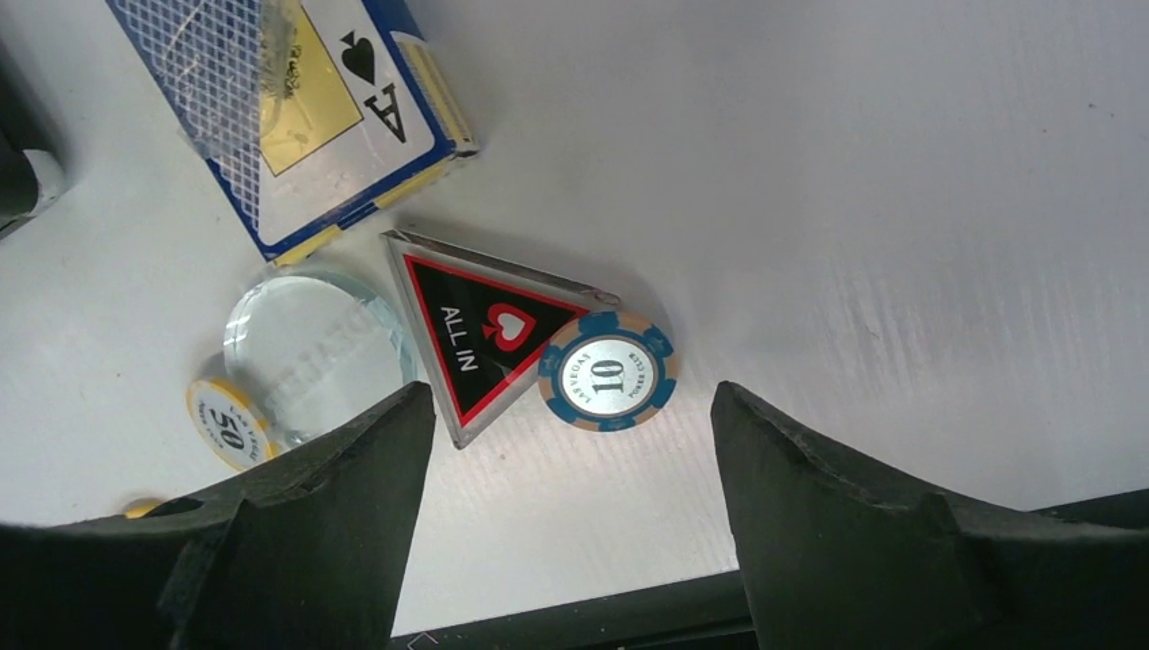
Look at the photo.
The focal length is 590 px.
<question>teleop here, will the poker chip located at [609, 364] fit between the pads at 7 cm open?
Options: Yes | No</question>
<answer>Yes</answer>
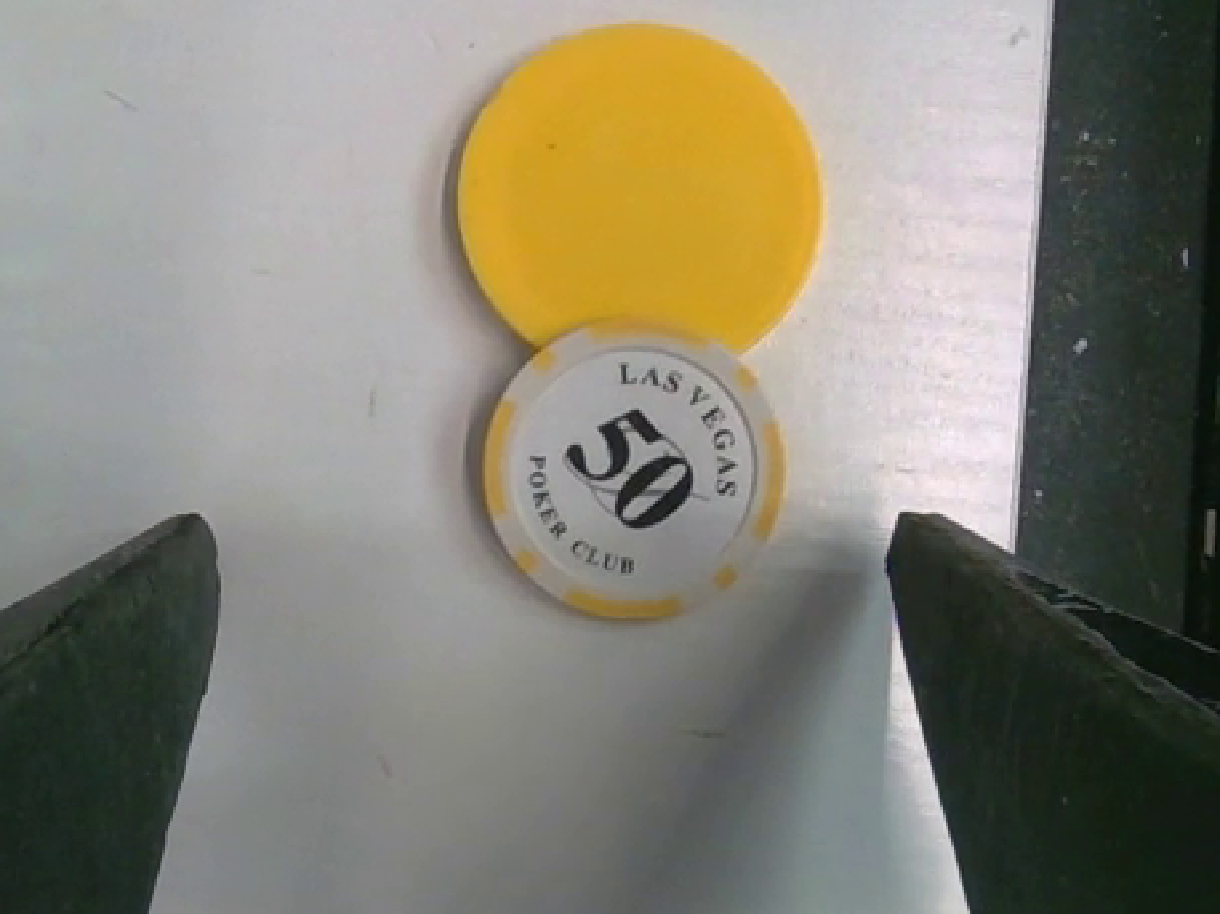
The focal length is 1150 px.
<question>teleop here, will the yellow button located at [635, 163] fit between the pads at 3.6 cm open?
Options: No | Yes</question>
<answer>No</answer>
